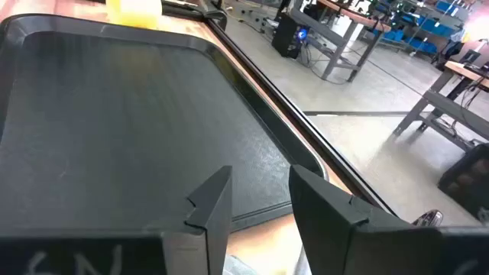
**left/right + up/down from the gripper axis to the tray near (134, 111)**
15.2 centimeters to the left, 2.6 centimeters down

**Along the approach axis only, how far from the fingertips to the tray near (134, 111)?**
~21.8 centimeters

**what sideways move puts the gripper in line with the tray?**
15.2 centimeters to the left

